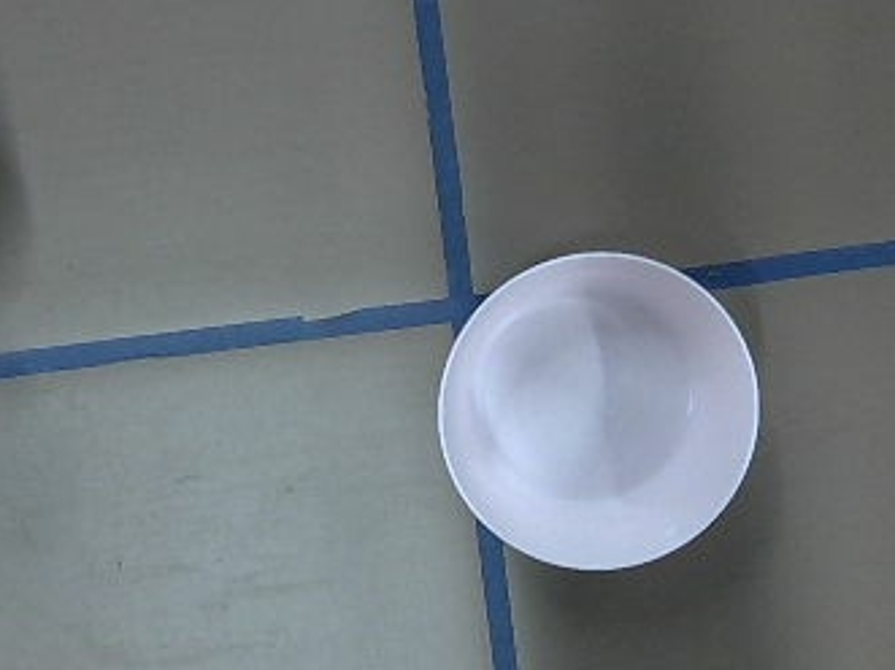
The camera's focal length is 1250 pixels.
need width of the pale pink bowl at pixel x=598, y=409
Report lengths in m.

I'd put it at 0.121m.

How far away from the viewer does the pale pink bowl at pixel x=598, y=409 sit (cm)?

I'd estimate 50.5cm.

